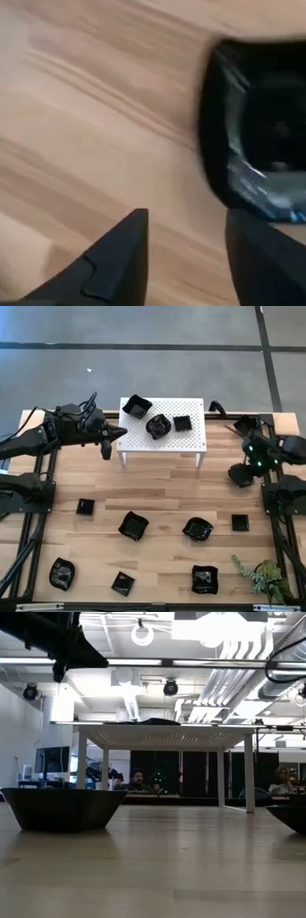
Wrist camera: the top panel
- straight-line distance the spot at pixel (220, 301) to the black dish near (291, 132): 11.5 cm
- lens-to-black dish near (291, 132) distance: 17.4 cm
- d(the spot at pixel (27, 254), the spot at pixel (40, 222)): 2.8 cm
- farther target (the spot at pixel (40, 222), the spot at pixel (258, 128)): the spot at pixel (40, 222)
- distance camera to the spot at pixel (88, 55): 21.8 cm
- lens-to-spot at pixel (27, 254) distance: 25.8 cm
